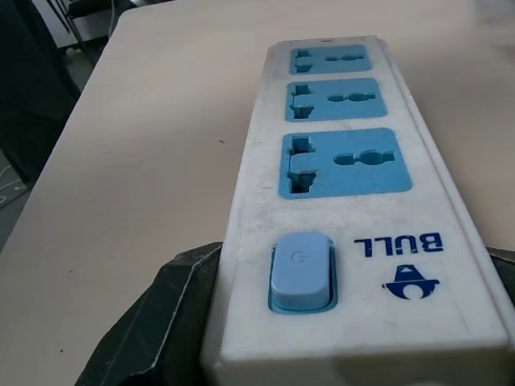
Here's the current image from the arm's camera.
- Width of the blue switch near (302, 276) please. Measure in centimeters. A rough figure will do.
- I'd put it at 1 cm.
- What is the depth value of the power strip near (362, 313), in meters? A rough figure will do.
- It's roughly 0.07 m from the lens.
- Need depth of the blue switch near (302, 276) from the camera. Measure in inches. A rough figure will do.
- It's about 3 in away.
